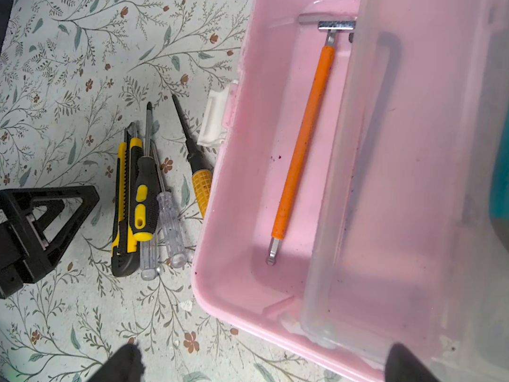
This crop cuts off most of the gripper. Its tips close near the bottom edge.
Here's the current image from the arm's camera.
The orange-handled screwdriver at pixel (334, 26) is on the left or the right of the end effector?
Options: left | right
=> right
Going 200 mm along the direction the fingers point: short of the orange-handled screwdriver at pixel (334, 26) still?
Options: Yes | No
=> Yes
in gripper-cam coordinates, is the orange-handled screwdriver at pixel (334, 26) an up move or a down move?
Options: up | down
=> up
